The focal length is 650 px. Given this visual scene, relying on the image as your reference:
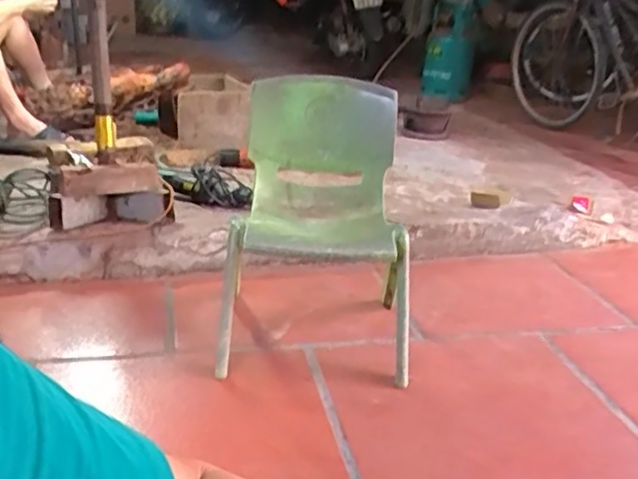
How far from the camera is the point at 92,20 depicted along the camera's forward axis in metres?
1.37

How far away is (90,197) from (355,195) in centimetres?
63.2

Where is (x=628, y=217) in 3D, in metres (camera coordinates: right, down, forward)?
(1.084, -0.077, 2.281)

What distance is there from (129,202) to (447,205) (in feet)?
3.08

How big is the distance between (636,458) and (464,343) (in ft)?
1.34

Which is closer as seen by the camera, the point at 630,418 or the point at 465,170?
the point at 630,418

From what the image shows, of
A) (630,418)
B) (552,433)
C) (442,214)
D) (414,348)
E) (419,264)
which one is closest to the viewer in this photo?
(552,433)

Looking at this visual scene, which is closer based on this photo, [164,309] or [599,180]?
[164,309]

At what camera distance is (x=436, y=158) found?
7.960 ft

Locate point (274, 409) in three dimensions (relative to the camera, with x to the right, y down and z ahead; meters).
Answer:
(-0.076, 0.292, 1.118)

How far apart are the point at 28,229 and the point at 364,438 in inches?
37.40

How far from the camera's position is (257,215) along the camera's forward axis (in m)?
1.20

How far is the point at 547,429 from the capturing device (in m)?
1.06

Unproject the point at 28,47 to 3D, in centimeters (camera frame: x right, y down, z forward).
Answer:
(-101.6, -67.0, 227.9)

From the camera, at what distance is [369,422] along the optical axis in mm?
1101

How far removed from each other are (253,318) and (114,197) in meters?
0.48

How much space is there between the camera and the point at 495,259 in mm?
1815

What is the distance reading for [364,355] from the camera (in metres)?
1.29

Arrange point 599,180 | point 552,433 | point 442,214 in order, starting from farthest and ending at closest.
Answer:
point 599,180 → point 442,214 → point 552,433

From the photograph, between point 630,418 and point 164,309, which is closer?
point 630,418

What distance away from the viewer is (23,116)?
2101 mm

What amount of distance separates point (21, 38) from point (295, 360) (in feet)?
5.57

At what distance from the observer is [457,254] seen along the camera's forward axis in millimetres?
1795
